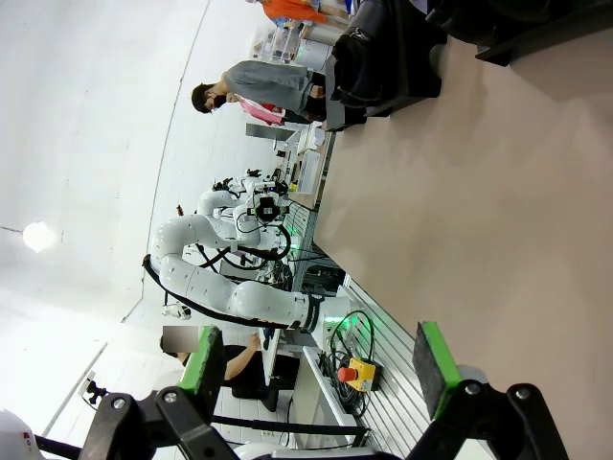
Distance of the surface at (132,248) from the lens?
Looks like 435.9 centimeters.
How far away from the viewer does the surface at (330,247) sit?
Its depth is about 105.4 centimeters.
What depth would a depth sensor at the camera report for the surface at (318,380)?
Looks like 117.3 centimeters.
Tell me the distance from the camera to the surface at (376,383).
85.0 centimeters from the camera.
